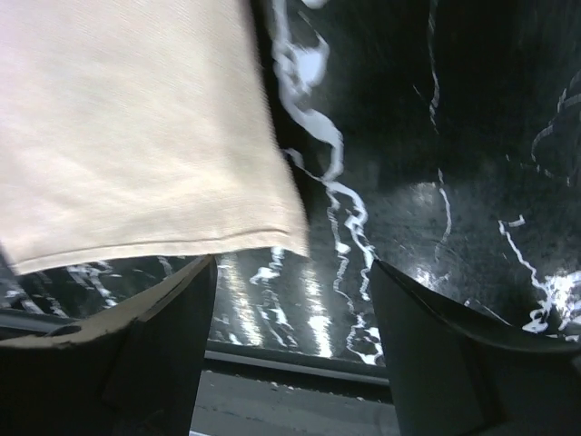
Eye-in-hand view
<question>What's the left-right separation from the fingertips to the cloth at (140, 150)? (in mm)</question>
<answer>left by 85 mm</answer>
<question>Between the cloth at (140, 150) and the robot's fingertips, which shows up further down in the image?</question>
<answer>the robot's fingertips</answer>
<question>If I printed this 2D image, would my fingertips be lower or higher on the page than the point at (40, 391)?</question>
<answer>higher</answer>
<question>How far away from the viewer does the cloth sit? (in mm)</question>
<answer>~200 mm</answer>
